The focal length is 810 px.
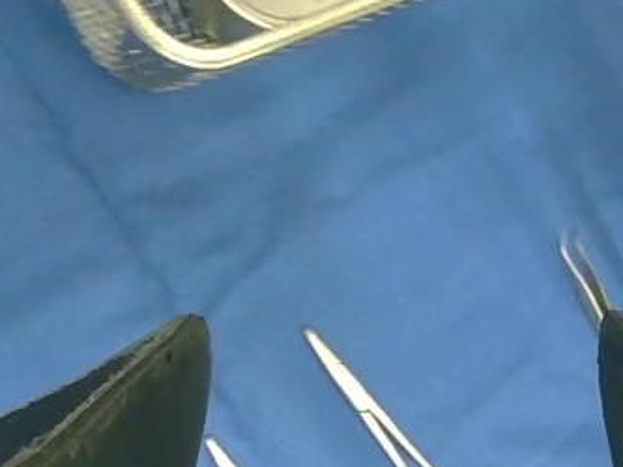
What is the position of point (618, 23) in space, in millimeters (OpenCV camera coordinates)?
(171, -118, 433)

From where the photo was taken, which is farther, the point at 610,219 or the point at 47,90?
the point at 610,219

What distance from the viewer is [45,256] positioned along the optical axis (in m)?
0.297

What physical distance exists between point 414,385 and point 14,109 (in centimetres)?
19.3

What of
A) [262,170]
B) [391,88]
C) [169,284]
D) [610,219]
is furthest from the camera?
[610,219]

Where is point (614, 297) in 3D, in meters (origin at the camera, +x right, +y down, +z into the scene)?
(0.159, 0.034, 0.408)

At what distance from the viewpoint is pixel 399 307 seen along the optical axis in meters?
0.354

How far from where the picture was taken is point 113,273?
0.305m

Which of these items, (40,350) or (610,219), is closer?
(40,350)

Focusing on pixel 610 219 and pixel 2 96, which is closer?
pixel 2 96

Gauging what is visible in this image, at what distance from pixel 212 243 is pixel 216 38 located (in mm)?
81

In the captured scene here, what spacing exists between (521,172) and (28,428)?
32.9 centimetres

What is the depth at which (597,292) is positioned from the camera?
0.403m

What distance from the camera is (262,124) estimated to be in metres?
0.337

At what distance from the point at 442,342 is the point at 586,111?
0.153 meters

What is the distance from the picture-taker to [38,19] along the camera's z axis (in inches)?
12.05

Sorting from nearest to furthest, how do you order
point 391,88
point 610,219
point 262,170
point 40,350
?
point 40,350
point 262,170
point 391,88
point 610,219

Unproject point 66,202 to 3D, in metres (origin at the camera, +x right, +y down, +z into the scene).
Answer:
(-0.086, -0.011, 0.302)

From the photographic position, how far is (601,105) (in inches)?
16.54

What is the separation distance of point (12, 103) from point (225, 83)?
0.080m

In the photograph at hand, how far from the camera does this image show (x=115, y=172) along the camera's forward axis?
31.0 centimetres

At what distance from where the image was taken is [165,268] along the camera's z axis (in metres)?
0.314

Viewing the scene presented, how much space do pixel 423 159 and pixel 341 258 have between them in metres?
0.064
